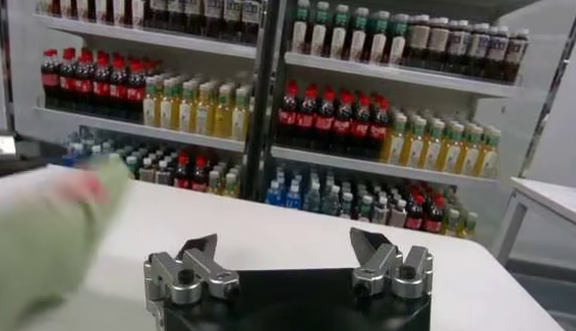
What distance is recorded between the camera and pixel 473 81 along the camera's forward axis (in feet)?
4.04

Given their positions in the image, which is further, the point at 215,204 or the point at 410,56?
the point at 410,56

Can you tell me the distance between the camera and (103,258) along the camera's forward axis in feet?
1.33

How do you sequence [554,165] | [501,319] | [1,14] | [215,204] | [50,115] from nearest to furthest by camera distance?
[501,319], [215,204], [1,14], [50,115], [554,165]

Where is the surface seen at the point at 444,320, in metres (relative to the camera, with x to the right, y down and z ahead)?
(0.191, 0.189, 0.412)

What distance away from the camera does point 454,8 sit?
1.42m

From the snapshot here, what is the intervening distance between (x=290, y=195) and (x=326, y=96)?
0.42m

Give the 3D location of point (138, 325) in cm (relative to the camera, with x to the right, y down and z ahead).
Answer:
(-14.7, 15.7, 32.2)

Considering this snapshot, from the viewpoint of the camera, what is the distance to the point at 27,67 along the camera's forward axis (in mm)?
1591

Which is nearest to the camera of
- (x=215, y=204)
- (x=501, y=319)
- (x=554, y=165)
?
(x=501, y=319)

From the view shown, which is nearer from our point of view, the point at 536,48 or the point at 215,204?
the point at 215,204

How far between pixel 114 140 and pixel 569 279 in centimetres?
277.6

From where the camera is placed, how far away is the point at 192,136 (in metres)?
1.31

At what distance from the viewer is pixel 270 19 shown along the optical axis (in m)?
1.13

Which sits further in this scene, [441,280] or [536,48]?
[536,48]

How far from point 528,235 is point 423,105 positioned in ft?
3.87

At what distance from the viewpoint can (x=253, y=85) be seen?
3.836 ft

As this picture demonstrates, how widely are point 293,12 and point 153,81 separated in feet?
2.00

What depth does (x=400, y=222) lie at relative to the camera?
1363 millimetres

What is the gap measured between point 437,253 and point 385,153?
813mm

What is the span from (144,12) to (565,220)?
5.008 ft

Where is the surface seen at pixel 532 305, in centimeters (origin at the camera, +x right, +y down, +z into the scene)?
(33.8, 19.3, 46.9)

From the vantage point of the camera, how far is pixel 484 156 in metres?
1.31
